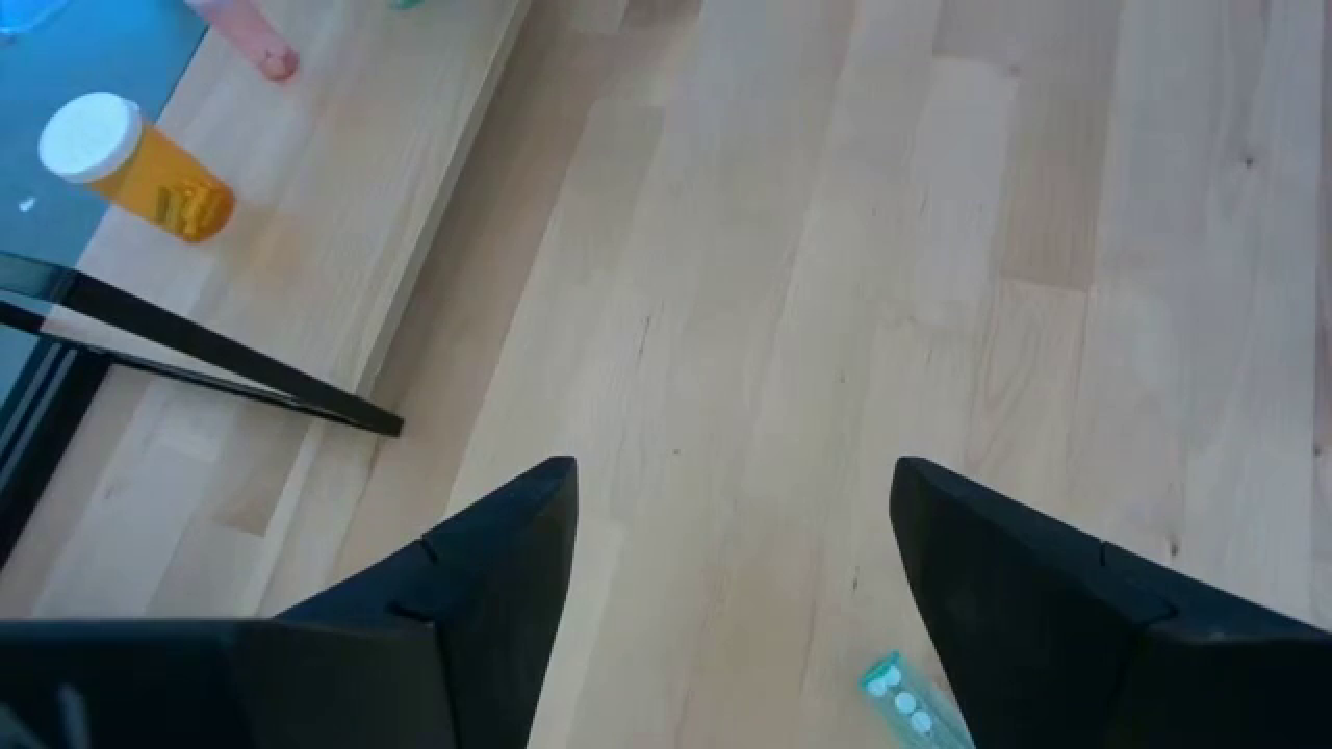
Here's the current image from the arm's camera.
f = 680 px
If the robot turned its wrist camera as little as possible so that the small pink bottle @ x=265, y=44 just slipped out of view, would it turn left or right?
right
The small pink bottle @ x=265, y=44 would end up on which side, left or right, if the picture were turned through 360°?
left
